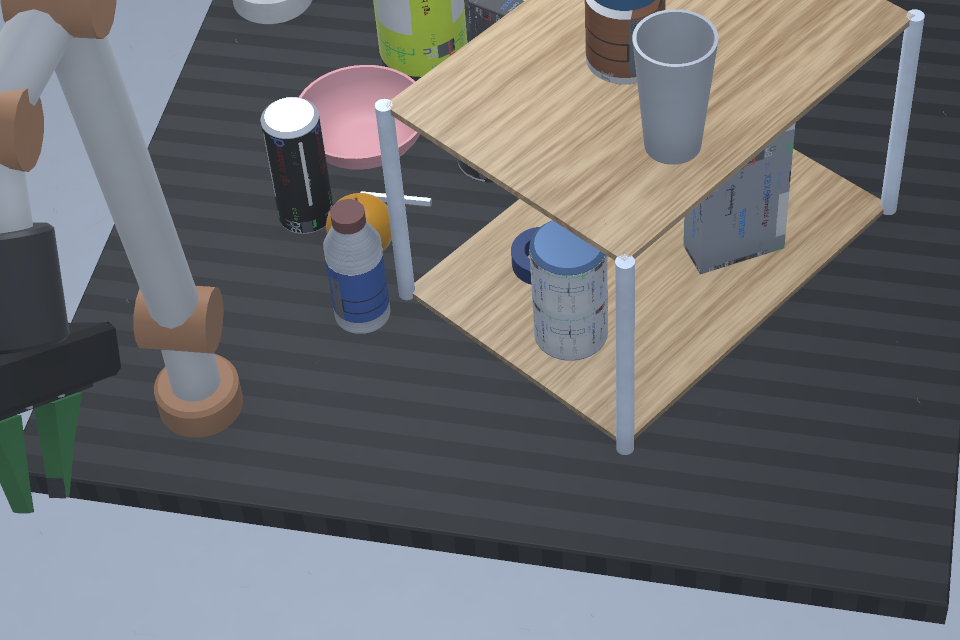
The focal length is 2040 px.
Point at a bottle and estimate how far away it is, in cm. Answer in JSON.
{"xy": [356, 269], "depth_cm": 178.4}
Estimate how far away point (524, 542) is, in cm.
169.3
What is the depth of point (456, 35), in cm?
199.1
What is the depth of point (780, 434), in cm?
175.1
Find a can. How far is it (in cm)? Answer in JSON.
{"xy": [297, 164], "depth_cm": 185.9}
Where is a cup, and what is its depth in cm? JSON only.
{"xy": [674, 81], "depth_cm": 155.4}
